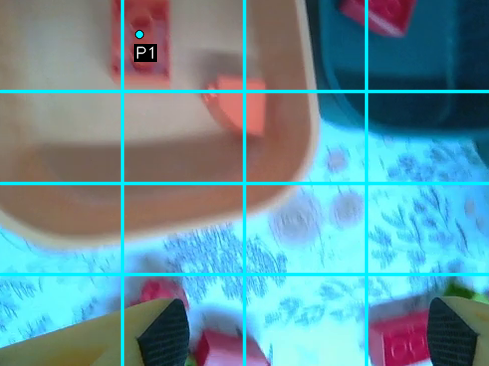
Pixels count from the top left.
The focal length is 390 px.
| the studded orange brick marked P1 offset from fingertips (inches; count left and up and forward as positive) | 3.6, 1.9, 6.3 |
